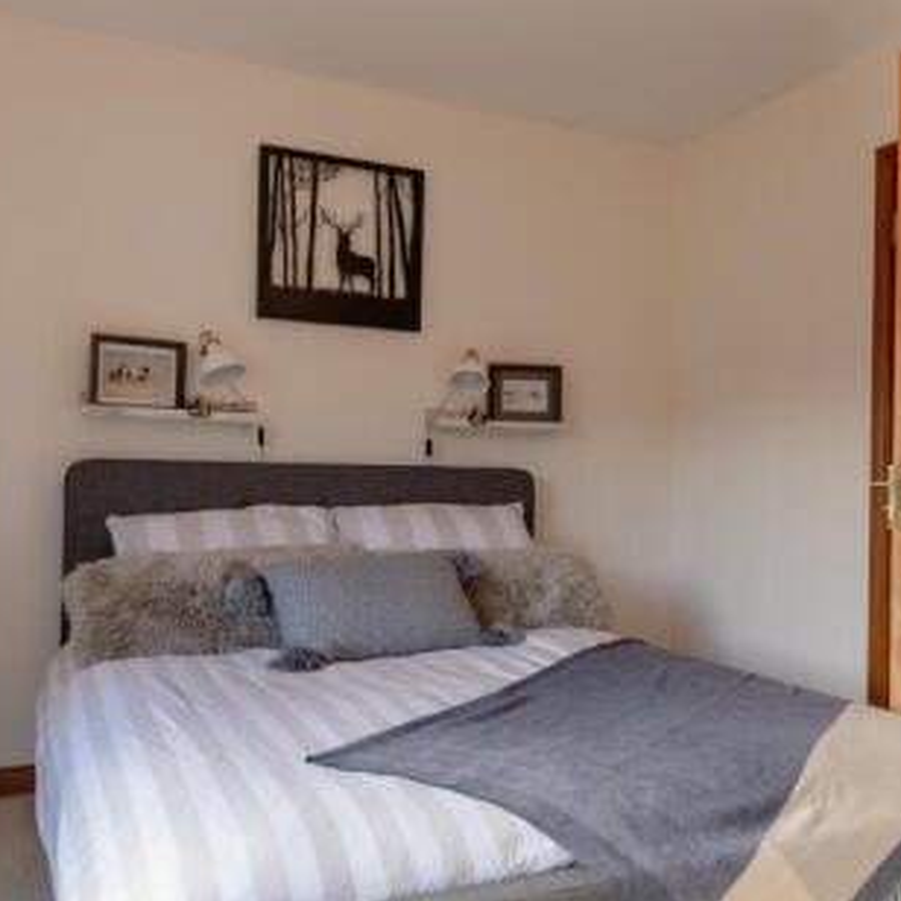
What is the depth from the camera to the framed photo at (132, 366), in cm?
290.6
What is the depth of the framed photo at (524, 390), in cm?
350.7
